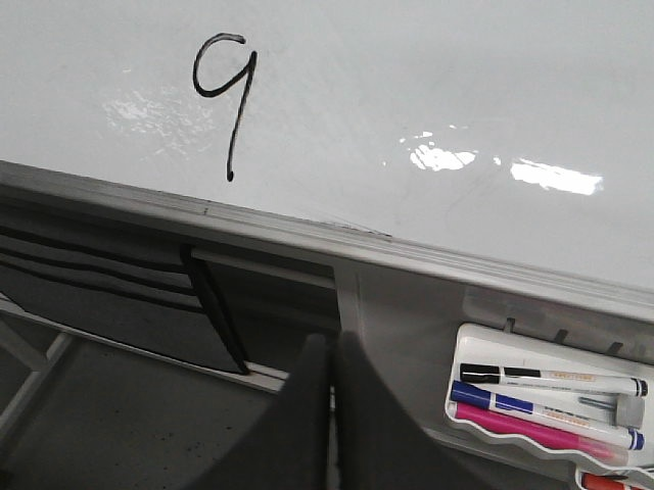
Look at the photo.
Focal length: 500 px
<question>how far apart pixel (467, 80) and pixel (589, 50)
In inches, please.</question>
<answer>2.5 in</answer>
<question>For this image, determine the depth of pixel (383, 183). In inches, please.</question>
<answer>12.5 in</answer>
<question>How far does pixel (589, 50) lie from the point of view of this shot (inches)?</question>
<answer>10.6 in</answer>
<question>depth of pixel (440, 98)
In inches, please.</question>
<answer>11.7 in</answer>
